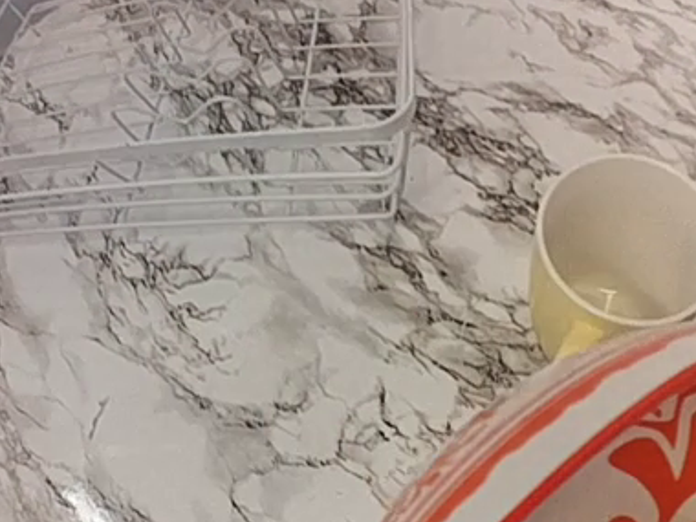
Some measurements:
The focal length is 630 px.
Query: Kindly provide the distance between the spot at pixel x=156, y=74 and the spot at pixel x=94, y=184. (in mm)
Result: 112 millimetres
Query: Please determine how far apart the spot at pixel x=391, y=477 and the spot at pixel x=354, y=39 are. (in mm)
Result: 319 millimetres
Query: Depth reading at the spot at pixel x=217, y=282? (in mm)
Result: 376 millimetres
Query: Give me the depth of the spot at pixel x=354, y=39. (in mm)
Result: 461 millimetres
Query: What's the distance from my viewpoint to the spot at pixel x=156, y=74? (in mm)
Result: 483 millimetres
